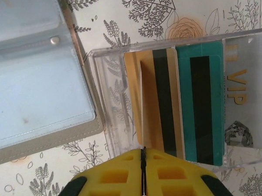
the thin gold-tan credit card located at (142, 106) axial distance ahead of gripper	3.5 cm
